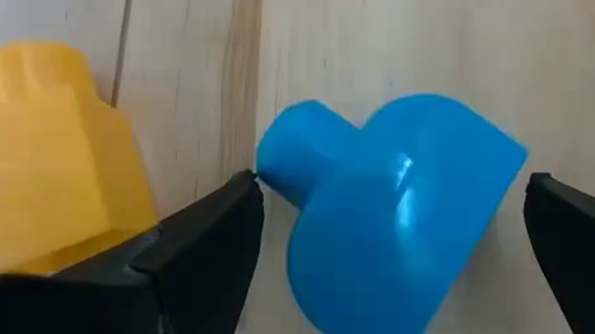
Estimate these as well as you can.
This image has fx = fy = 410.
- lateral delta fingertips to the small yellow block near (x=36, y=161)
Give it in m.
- 0.083 m left
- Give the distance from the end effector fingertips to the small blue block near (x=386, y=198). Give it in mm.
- 22 mm
